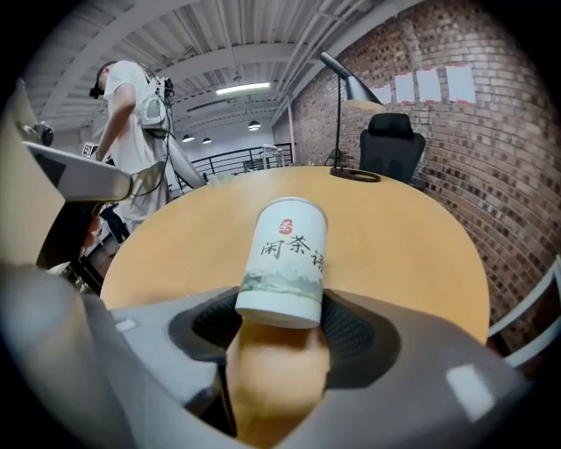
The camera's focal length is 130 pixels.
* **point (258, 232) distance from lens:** 97 mm
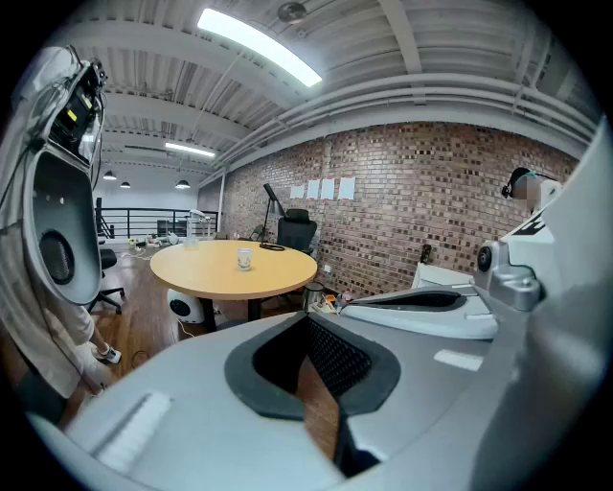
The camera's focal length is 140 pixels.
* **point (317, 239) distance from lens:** 2146 mm
